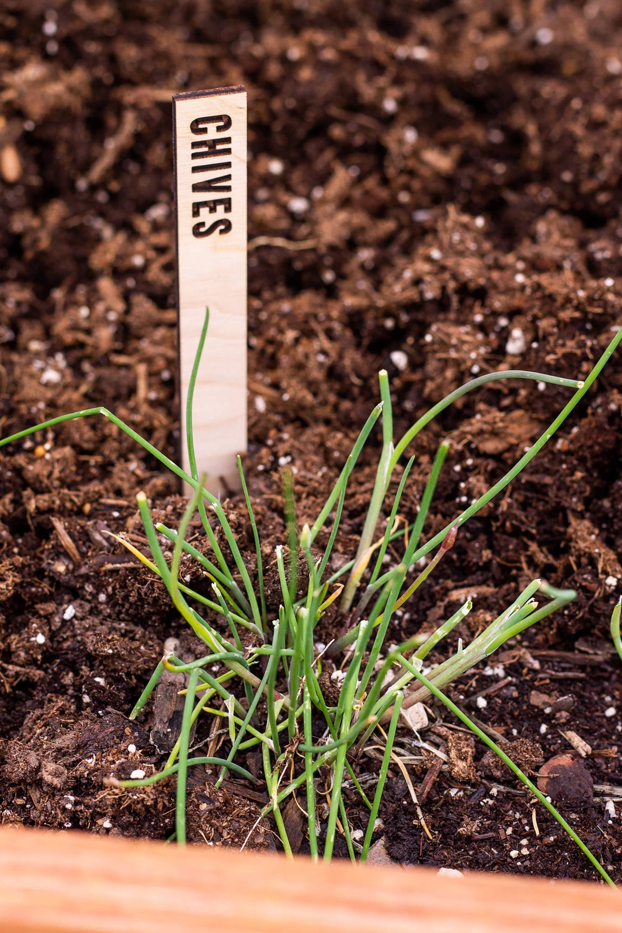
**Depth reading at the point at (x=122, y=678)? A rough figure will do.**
The point at (x=122, y=678) sits about 30 centimetres away.

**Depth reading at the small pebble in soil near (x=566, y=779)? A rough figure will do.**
The small pebble in soil near (x=566, y=779) sits about 30 centimetres away.

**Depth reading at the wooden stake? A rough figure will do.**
The wooden stake sits about 32 centimetres away.

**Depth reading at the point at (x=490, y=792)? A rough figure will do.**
The point at (x=490, y=792) sits about 29 centimetres away.

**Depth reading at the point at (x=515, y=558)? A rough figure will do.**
The point at (x=515, y=558) sits about 34 centimetres away.

